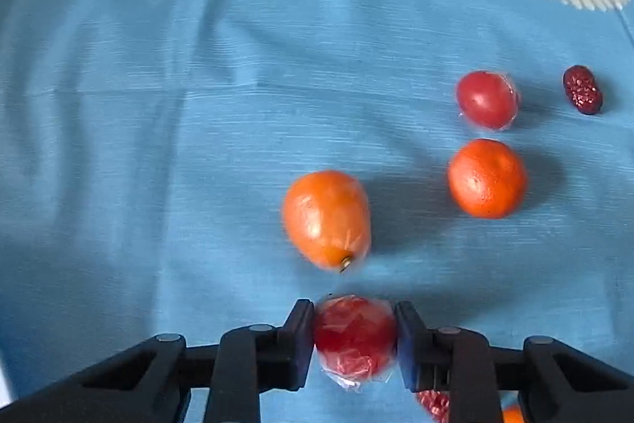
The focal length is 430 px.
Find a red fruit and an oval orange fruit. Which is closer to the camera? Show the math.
Red fruit: at (486, 96), depth ≈ 19.7 cm
Oval orange fruit: at (325, 206), depth ≈ 16.2 cm
Depths: 16.2 < 19.7
Answer: oval orange fruit
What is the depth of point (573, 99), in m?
0.225
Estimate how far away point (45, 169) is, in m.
0.175
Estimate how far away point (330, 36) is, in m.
0.223
